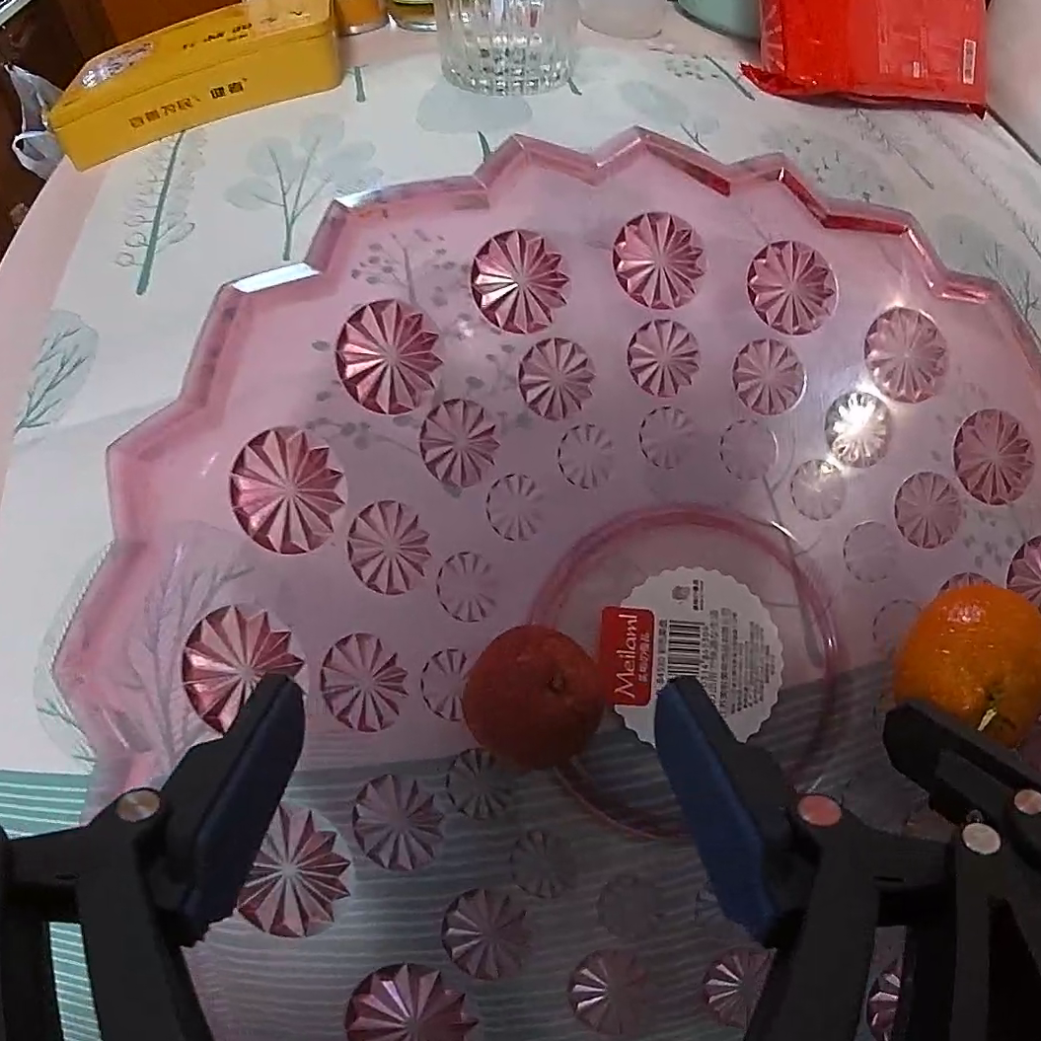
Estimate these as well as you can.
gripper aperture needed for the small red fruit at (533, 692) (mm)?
32 millimetres
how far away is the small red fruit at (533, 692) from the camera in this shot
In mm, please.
130 millimetres
